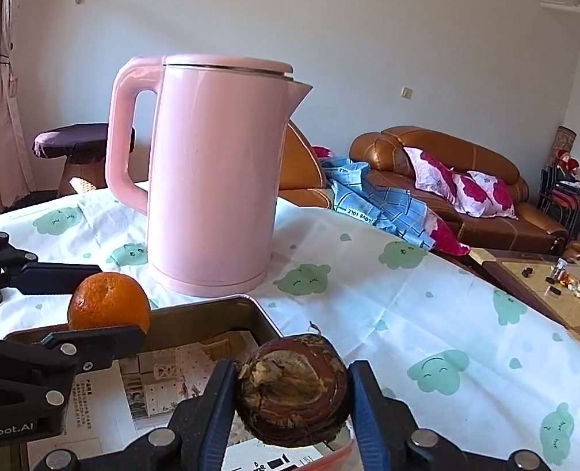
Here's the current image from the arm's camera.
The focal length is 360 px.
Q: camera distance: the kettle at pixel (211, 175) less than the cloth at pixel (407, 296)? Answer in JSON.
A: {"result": true}
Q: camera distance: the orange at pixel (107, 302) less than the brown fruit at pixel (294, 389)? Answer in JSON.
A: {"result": false}
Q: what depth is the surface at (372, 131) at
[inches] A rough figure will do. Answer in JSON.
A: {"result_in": 106}
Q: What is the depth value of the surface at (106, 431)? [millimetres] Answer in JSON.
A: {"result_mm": 182}
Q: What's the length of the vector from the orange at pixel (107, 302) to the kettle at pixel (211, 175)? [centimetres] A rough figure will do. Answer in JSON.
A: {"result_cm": 17}
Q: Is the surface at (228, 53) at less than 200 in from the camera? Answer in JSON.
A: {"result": true}
